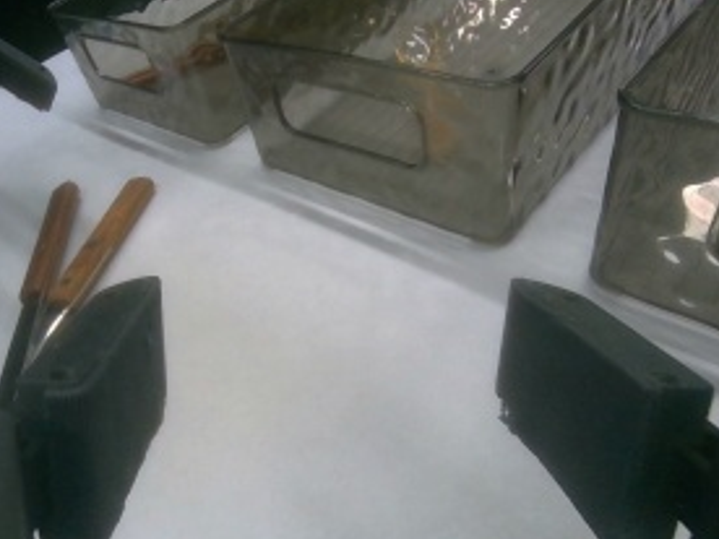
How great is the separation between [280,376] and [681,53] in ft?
0.588

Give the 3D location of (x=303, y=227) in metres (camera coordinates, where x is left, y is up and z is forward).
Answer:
(0.028, 0.020, 0.278)

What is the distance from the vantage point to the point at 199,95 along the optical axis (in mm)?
318

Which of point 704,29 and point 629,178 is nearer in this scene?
point 629,178

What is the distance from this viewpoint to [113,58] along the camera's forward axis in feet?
1.134

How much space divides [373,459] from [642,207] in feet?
0.387

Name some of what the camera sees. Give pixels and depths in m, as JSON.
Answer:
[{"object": "wooden handles", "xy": [105, 235], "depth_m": 0.280}]

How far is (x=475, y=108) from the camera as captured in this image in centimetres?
20.8

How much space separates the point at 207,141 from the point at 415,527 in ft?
0.840

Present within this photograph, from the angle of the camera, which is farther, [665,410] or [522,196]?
[522,196]

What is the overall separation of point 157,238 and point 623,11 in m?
0.236

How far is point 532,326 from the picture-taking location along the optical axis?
9.5 centimetres

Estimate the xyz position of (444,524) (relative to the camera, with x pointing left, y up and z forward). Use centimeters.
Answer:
(-2.5, -7.7, 17.3)

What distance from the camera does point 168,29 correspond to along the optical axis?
29.0 cm

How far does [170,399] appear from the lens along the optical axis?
0.216 meters

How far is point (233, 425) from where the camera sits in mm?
205

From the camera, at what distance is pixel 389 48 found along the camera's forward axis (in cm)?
37.6

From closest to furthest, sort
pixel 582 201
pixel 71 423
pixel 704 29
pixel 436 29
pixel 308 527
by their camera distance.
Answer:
pixel 71 423 → pixel 308 527 → pixel 704 29 → pixel 582 201 → pixel 436 29
